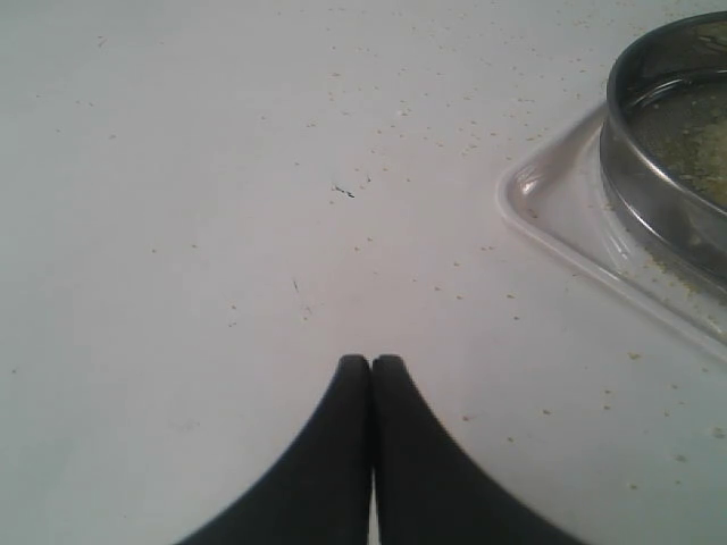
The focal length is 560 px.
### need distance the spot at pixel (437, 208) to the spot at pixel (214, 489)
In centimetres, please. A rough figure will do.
18 centimeters

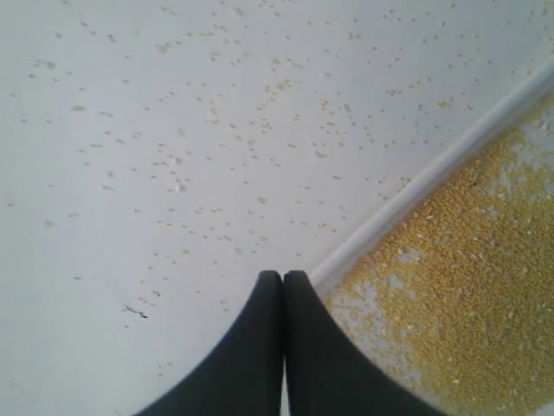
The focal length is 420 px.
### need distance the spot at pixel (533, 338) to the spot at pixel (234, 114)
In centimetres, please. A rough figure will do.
23 centimeters

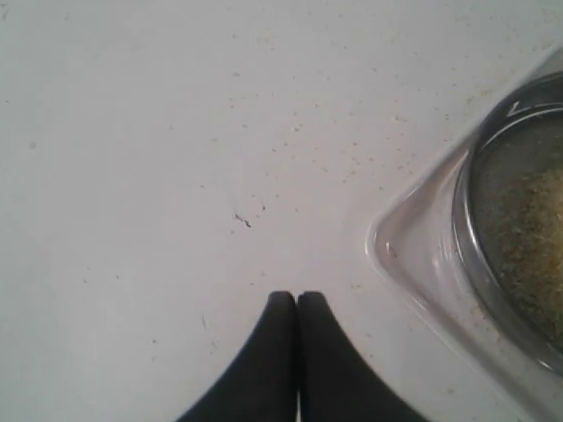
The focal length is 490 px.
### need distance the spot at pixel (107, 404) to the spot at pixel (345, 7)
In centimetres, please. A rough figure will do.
34 centimeters

